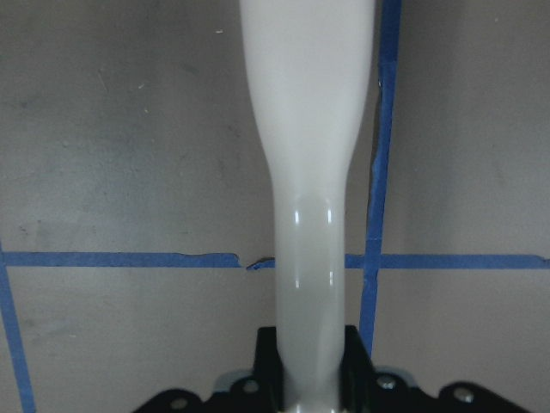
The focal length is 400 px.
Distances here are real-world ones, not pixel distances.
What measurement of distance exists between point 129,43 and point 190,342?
0.190 meters

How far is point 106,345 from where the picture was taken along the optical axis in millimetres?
272

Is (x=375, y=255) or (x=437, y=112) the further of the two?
(x=375, y=255)

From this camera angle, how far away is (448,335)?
0.269 meters

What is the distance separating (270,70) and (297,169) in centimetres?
2.9

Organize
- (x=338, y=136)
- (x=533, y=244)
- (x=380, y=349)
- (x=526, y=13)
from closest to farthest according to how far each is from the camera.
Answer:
1. (x=338, y=136)
2. (x=526, y=13)
3. (x=533, y=244)
4. (x=380, y=349)

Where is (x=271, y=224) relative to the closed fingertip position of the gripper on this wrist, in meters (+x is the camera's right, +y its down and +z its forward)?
(-0.015, -0.048, 0.085)

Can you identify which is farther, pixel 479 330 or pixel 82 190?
pixel 479 330

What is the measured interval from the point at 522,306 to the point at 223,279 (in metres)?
0.198

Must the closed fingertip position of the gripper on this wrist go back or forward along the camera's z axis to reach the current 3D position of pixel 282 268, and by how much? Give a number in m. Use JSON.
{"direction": "back", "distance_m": 0.034}

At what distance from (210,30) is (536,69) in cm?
17.9

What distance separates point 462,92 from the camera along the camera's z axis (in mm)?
220

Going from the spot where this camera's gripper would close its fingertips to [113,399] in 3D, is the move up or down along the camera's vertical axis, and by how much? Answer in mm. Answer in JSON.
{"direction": "down", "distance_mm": 80}

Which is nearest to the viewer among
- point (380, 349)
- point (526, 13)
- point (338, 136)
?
point (338, 136)

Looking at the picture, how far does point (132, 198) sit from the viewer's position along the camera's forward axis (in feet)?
0.789

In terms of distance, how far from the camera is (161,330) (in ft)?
0.882

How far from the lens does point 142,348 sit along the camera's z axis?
27.3 cm

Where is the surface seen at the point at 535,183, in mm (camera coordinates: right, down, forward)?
(155, -15, 237)

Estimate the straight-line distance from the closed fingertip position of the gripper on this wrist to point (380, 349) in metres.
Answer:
0.133

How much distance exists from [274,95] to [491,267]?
208 millimetres

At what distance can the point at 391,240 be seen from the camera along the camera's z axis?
248 millimetres

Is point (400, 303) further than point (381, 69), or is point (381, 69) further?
point (400, 303)

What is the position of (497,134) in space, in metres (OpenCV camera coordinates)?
(0.127, -0.042, 0.228)

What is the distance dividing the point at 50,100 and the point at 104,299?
12.7 cm

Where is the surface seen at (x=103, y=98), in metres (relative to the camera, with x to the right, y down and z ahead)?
(-0.096, -0.061, 0.223)

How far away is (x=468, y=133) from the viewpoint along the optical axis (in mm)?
228

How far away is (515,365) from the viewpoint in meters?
0.277
